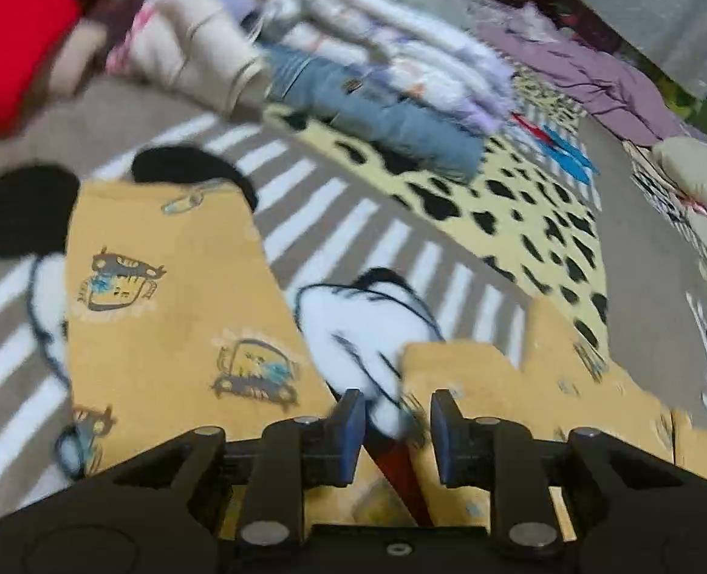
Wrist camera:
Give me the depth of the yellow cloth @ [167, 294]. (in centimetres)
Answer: 17.3
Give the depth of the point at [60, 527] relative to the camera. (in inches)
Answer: 2.1
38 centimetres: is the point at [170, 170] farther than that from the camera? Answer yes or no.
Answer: No
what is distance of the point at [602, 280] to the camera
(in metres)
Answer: 0.368
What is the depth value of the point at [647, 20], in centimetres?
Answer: 108.9
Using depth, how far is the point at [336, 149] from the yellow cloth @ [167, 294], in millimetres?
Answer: 183
